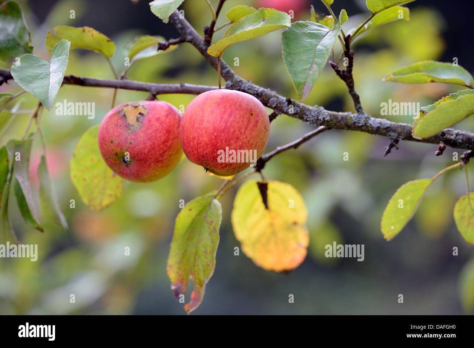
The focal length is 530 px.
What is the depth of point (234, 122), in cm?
31.7
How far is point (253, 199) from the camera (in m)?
0.441
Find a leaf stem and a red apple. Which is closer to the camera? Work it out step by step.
Leaf stem: at (115, 78), depth ≈ 42.1 cm
Red apple: at (224, 131), depth ≈ 31.8 cm
Comparison: 31.8 < 42.1
Answer: red apple
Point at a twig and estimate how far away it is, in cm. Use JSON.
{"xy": [288, 147], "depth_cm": 37.6}
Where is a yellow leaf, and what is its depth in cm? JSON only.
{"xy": [271, 226], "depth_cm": 44.5}
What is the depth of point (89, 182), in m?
0.418
